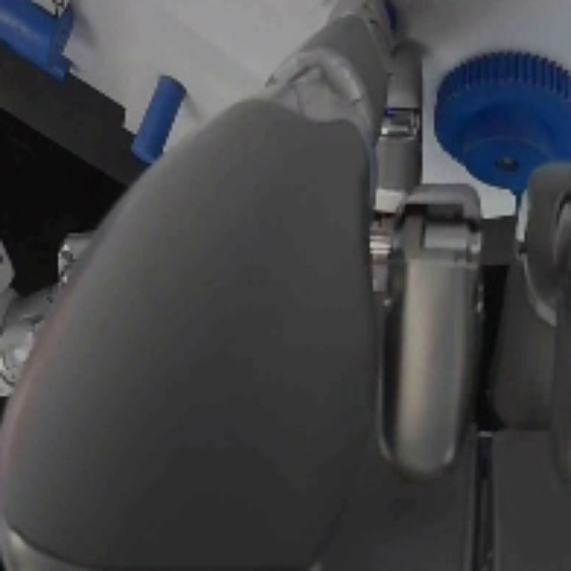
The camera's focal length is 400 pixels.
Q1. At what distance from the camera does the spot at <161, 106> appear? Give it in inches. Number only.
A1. 7.5

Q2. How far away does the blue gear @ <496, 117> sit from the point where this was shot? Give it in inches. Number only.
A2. 4.8

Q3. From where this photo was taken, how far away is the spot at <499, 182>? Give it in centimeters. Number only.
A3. 14.5

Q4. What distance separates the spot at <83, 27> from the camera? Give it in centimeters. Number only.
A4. 20.1

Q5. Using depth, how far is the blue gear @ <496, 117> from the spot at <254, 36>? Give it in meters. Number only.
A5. 0.100

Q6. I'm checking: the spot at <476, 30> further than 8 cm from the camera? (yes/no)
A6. Yes.

